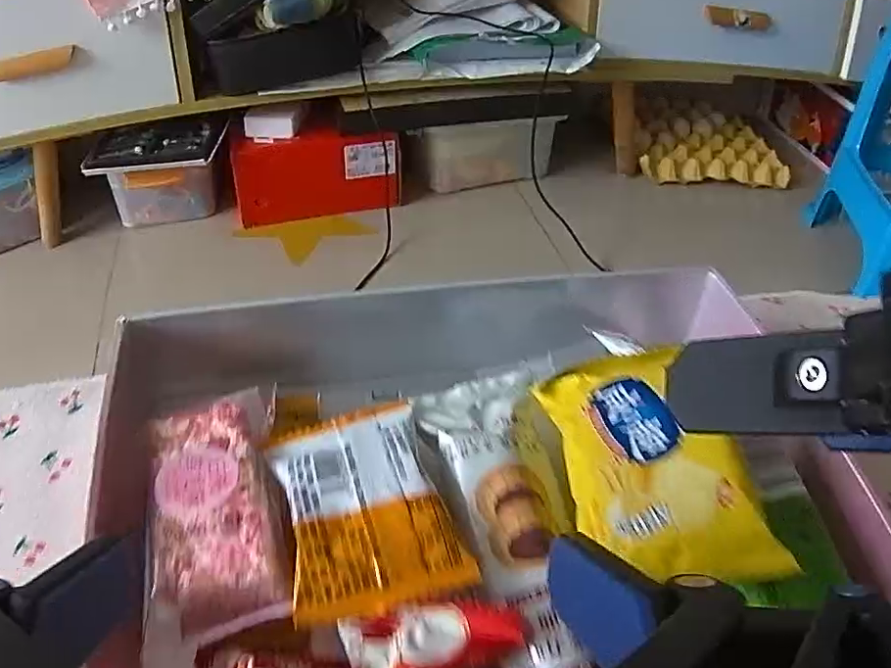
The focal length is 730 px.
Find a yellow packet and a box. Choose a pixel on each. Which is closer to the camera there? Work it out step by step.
Yellow packet: pixel (669, 501), depth ≈ 18.5 cm
Box: pixel (315, 173), depth ≈ 93.8 cm
Depths: 18.5 < 93.8
Closer to the camera: yellow packet
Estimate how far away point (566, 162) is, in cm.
106.8
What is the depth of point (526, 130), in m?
0.968
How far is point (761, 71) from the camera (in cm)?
89.9
